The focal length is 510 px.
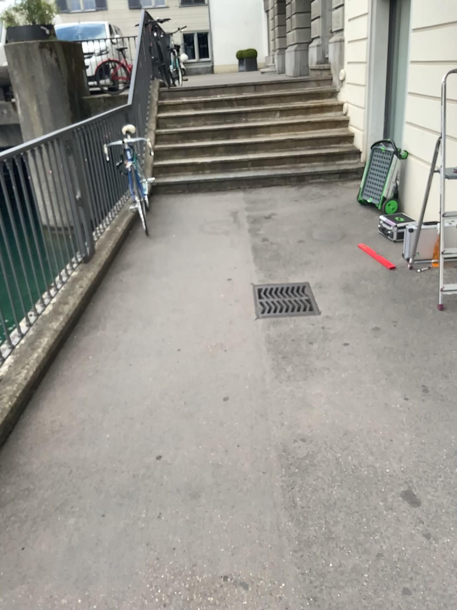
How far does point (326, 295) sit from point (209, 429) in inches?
64.8

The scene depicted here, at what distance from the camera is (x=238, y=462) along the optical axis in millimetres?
2135

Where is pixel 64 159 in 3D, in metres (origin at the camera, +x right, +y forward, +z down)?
(-1.16, 3.62, -0.98)

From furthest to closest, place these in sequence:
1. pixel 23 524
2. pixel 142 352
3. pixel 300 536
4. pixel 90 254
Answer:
pixel 90 254
pixel 142 352
pixel 23 524
pixel 300 536

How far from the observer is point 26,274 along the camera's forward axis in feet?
9.51

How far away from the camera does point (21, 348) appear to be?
110 inches

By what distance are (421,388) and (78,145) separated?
3107 millimetres

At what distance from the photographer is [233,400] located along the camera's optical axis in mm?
2551

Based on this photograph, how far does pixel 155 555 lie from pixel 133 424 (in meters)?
0.75

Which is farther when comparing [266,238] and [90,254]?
[266,238]

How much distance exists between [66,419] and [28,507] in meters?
0.55

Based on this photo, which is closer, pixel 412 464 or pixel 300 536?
pixel 300 536

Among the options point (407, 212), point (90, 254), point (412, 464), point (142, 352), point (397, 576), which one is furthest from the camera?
point (407, 212)

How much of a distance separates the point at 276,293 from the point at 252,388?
1205 mm

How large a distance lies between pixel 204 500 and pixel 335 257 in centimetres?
281

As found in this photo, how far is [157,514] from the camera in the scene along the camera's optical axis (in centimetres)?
190

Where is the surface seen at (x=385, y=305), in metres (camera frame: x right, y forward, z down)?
(1.06, 3.44, 0.04)

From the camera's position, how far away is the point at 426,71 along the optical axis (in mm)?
4324

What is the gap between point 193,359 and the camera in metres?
2.93

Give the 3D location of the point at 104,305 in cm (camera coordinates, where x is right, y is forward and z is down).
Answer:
(-89, 369, 5)

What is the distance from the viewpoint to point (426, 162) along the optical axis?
4.53 metres

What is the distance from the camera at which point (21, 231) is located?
9.41 feet
